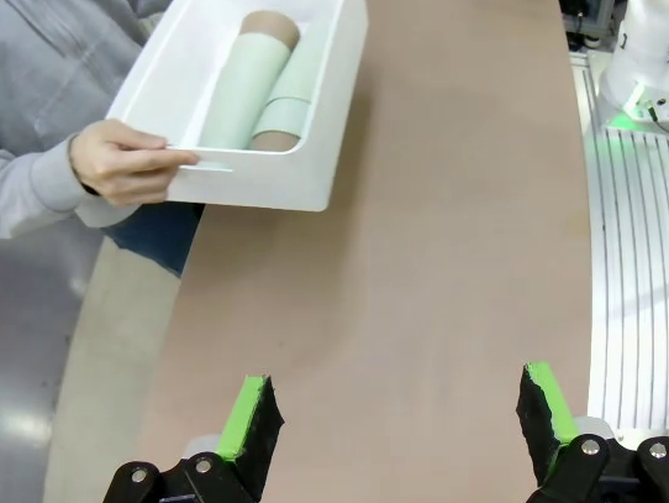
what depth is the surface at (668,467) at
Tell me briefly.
Measured from the camera, the surface at (668,467) is 7.0 cm away.
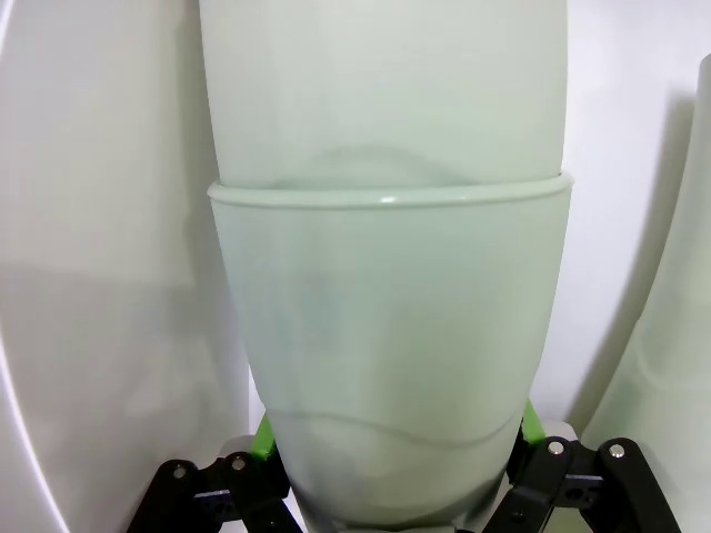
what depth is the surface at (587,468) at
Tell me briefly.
Measured from the camera, the surface at (587,468) is 8.3 cm away.
